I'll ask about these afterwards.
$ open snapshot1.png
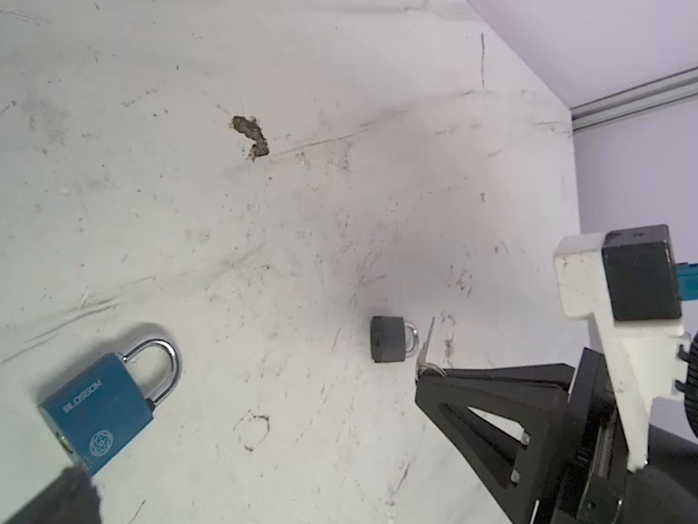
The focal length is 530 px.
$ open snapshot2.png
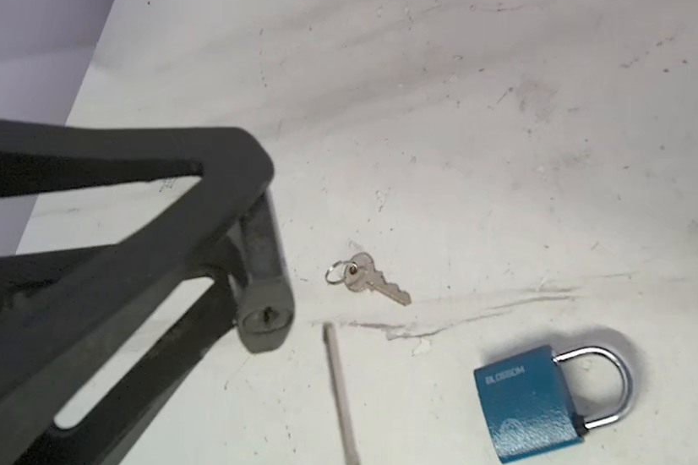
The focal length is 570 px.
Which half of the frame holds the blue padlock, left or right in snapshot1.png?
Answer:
Left
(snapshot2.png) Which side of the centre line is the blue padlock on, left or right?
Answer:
Right
